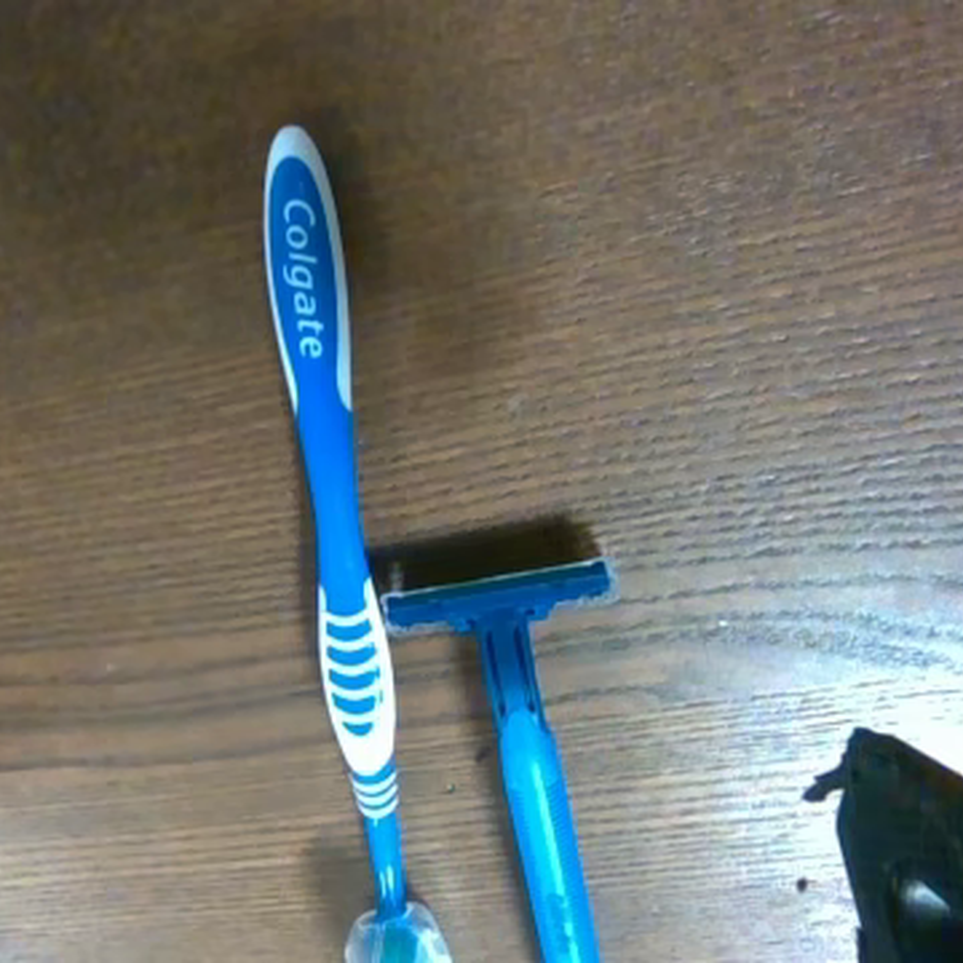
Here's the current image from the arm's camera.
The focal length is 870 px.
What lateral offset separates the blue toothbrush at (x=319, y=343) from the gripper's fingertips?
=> Left: 0.7 centimeters
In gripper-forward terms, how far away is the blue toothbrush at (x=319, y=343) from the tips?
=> 7.2 centimeters
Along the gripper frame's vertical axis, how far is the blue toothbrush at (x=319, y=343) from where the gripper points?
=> Up: 3.1 centimeters
